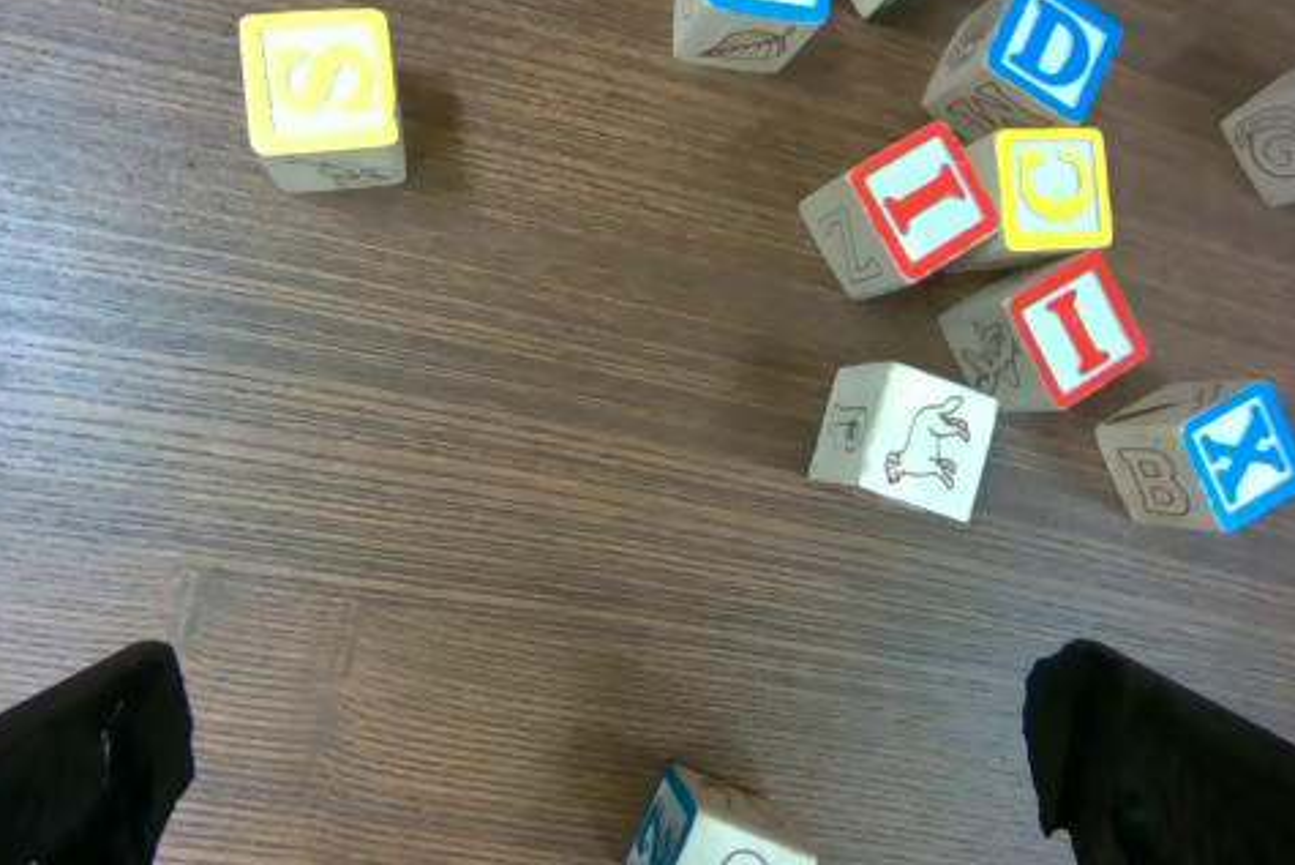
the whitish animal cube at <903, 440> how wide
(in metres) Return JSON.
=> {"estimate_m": 0.039}
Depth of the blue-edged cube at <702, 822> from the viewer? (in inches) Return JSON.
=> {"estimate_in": 7.3}
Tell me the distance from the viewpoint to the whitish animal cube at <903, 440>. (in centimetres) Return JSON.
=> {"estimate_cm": 19.9}
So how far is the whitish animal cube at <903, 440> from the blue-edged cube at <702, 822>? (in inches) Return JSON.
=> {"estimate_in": 3.7}
